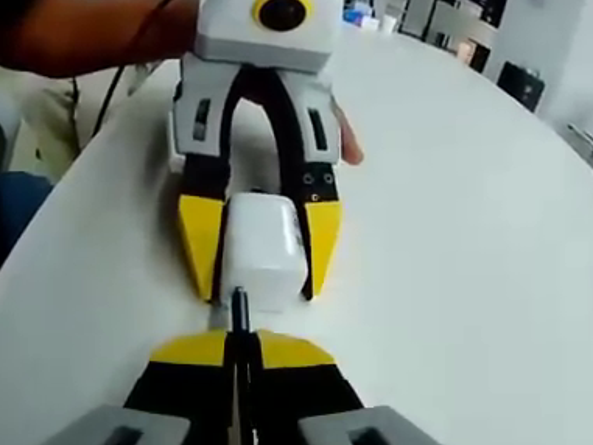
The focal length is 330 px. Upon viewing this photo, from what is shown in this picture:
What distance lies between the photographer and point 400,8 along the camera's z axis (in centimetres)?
553.4

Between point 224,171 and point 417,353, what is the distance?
5.45 inches

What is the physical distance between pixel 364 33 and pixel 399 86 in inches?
26.65

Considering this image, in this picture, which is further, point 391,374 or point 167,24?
point 167,24

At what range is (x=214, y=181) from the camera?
0.153m

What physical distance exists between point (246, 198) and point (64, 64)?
0.809ft

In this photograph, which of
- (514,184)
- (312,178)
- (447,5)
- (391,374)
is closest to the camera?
(391,374)

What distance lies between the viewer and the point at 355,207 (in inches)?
9.27

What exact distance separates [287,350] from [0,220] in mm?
339

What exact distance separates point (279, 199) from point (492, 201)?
27.2 cm

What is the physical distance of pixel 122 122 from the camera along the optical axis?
240 millimetres

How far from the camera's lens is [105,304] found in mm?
129

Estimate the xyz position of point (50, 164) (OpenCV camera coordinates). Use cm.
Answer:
(-81.1, -18.0, 85.9)

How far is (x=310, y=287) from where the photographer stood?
0.164 meters

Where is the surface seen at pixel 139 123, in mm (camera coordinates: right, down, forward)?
(-130, -82, 244)

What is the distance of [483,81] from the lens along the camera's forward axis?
44.98 inches

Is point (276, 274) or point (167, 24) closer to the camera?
point (276, 274)

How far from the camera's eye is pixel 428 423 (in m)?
0.128

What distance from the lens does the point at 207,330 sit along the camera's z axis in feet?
0.454

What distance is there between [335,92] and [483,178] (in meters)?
0.223

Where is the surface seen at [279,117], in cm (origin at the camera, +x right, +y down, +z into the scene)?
(-0.9, -6.4, 19.3)

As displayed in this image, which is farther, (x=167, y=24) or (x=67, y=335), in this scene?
(x=167, y=24)

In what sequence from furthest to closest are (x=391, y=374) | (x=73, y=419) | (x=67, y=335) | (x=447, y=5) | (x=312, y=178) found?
(x=447, y=5), (x=312, y=178), (x=391, y=374), (x=67, y=335), (x=73, y=419)
